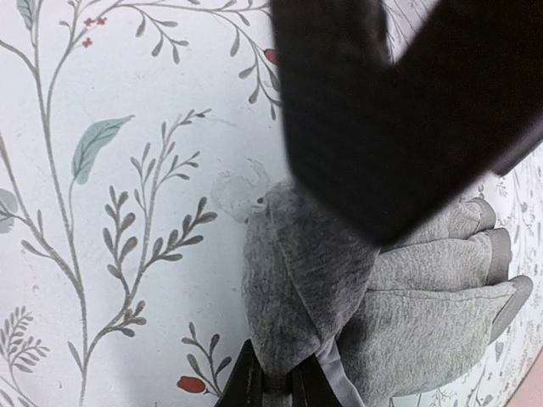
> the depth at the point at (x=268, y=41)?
The camera is 4.3 inches from the point at (x=268, y=41).
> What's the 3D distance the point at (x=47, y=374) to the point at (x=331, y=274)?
Best guess: 4.0 inches.
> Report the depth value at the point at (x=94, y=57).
3.2 inches from the camera.
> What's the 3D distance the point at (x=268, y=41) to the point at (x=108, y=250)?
Around 4.0 inches.
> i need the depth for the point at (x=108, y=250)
3.2 inches, roughly.
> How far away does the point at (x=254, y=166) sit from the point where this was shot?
4.1 inches, roughly.
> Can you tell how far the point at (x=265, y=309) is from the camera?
Roughly 3.0 inches from the viewpoint.
